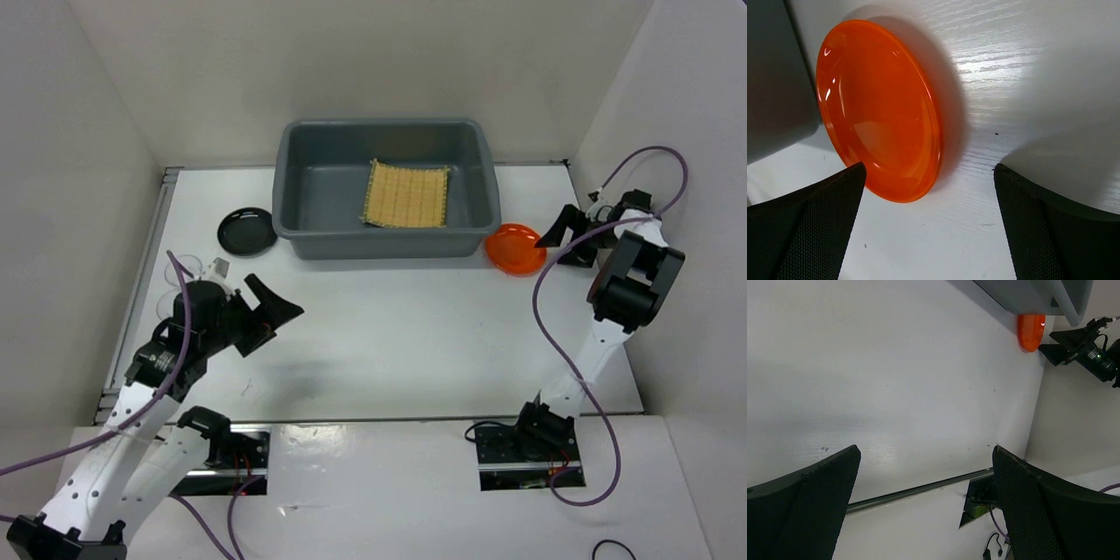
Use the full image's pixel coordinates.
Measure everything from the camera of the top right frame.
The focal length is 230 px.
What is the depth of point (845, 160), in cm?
24.0
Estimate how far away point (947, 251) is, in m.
0.215
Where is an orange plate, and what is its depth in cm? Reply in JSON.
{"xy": [877, 108], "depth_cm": 19.2}
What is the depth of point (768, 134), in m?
0.219
